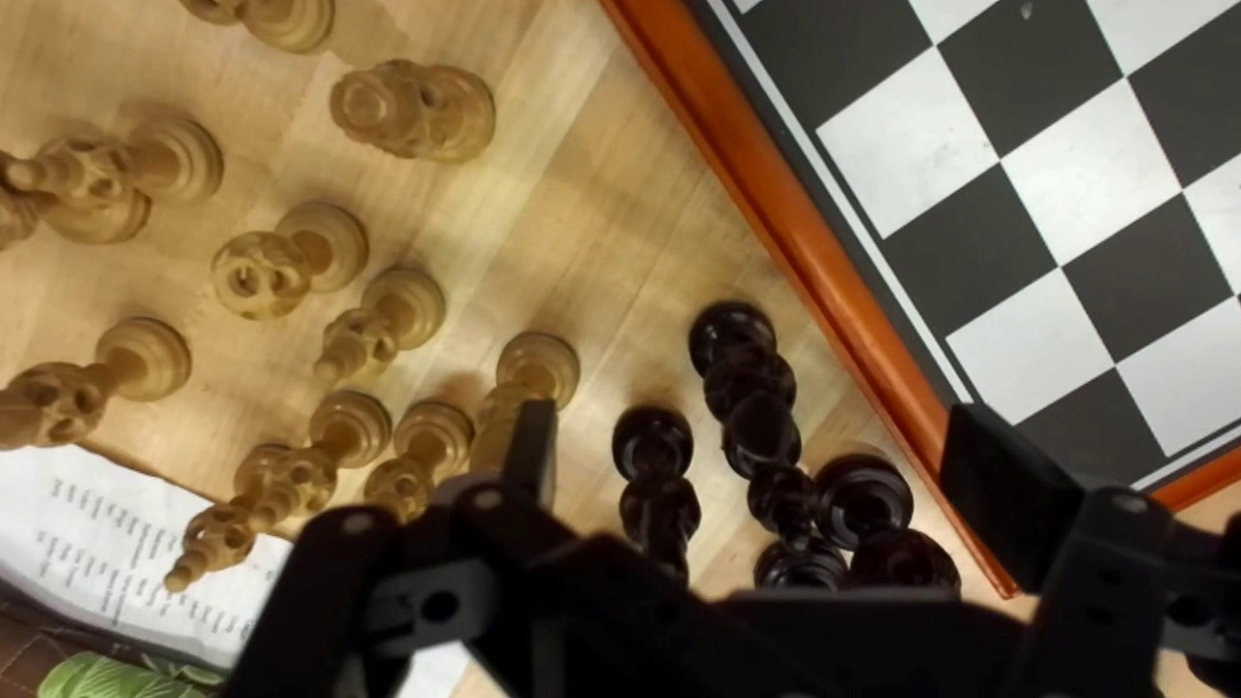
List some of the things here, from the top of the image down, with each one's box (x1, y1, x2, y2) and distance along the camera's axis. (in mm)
chessboard: [605, 0, 1241, 507]; 217 mm
light wooden chess piece: [330, 59, 495, 163]; 166 mm
light wooden chess piece: [111, 117, 224, 203]; 225 mm
light wooden chess piece: [2, 133, 151, 244]; 199 mm
light wooden chess piece: [212, 202, 368, 320]; 232 mm
light wooden chess piece: [314, 269, 446, 384]; 236 mm
black chess piece: [689, 301, 801, 480]; 190 mm
light wooden chess piece: [0, 318, 191, 450]; 209 mm
light wooden chess piece: [470, 332, 580, 474]; 243 mm
light wooden chess piece: [248, 391, 392, 532]; 255 mm
light wooden chess piece: [364, 401, 473, 523]; 253 mm
black chess piece: [612, 406, 701, 585]; 250 mm
light wooden chess piece: [164, 444, 289, 592]; 226 mm
black chess piece: [813, 454, 913, 551]; 255 mm
black chess piece: [849, 528, 962, 593]; 210 mm
black chess piece: [753, 538, 848, 590]; 264 mm

